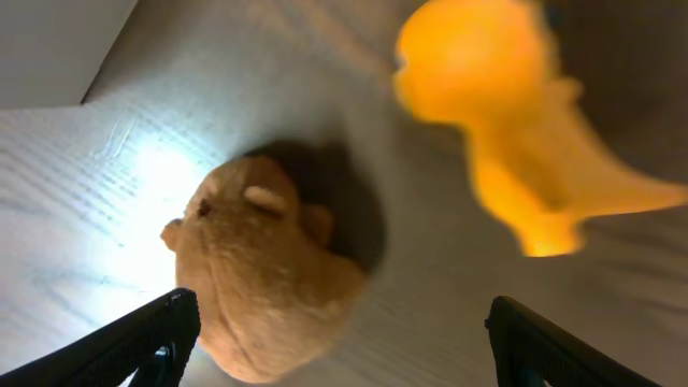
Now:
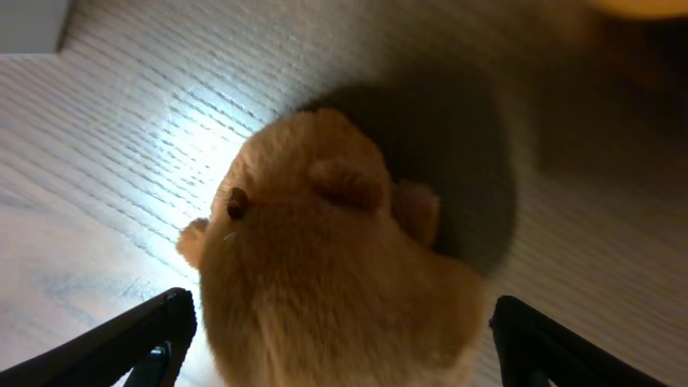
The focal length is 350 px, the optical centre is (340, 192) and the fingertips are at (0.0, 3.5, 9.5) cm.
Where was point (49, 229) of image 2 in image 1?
[48, 229]
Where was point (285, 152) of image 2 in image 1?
[232, 180]
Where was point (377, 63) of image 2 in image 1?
[300, 129]
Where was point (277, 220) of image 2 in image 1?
[225, 219]
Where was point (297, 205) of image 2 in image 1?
[236, 211]
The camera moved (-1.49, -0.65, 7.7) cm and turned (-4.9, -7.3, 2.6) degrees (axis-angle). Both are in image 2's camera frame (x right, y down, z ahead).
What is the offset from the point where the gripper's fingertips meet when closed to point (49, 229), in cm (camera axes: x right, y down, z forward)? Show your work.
Match in image 1: (48, 229)
Lens distortion: small
With the camera's turn undone = (48, 229) rotated by (4.9, 7.3, -2.6) degrees = (119, 208)
Disparity in x = 119 - 49 = 70 px
Pixels from centre = 119 - 340 = -221 px
Depth = (focal length * move right - pixels from centre * move ahead) / disparity = (350 * (-1.49) - (-221) * 7.7) / 70 = (-521.5 - (-1701.7)) / 70 = 1180.2 / 70 = 16.9 cm
Right of the camera = (x - centre x) * depth / focal length = (49 - 340) * 16.9 / 350 = -14.1 cm
Down from the camera = (y - centre y) * depth / focal length = (229 - 192) * 16.9 / 350 = 1.8 cm
From the fingertips = (right, down, depth) - fingertips = (-14.1, 1.8, 16.9) - (0.0, 3.5, 9.5) = (-14.1, -1.7, 7.4) cm
Between the fingers? no
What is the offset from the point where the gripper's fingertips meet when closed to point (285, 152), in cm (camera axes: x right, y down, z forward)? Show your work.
Match in image 1: (232, 180)
Lens distortion: small
With the camera's turn undone = (232, 180) rotated by (4.9, 7.3, -2.6) degrees = (278, 154)
Disparity in x = 278 - 285 = -7 px, too small to triangulate
Estimated depth ≈ 9.9 cm
Right of the camera = (x - centre x) * depth / focal length = (285 - 340) * 9.9 / 350 = -1.6 cm
Down from the camera = (y - centre y) * depth / focal length = (152 - 192) * 9.9 / 350 = -1.1 cm
From the fingertips = (right, down, depth) - fingertips = (-1.6, -1.1, 9.9) - (0.0, 3.5, 9.5) = (-1.6, -4.6, 0.4) cm
Between the fingers? no
